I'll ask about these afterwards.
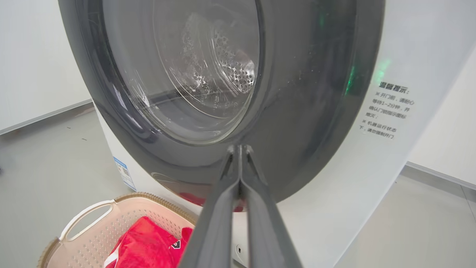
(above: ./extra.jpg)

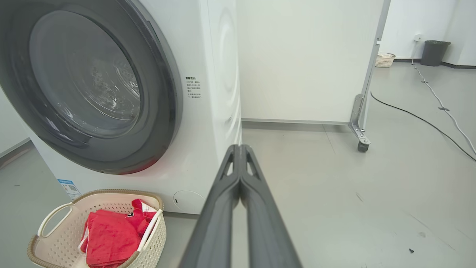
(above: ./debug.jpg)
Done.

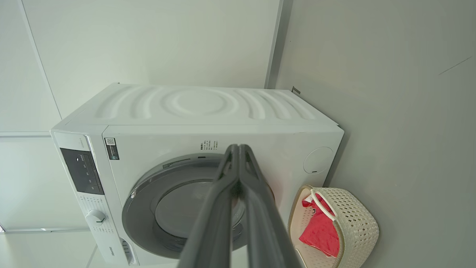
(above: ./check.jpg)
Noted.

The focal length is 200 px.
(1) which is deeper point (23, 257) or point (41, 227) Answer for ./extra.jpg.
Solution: Point (41, 227) lies farther out.
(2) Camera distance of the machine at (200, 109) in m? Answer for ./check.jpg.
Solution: Close to 0.517 meters.
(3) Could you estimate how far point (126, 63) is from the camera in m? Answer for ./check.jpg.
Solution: The depth is 0.781 meters.
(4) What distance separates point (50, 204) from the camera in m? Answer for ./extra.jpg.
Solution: It's 0.529 meters away.
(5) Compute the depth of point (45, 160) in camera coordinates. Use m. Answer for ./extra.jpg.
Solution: Somewhere near 0.676 meters.
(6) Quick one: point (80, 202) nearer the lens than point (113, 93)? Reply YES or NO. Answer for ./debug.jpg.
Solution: NO
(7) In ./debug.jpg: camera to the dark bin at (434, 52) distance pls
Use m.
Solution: That's 2.225 meters.
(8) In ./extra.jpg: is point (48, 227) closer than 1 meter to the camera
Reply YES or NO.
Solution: YES
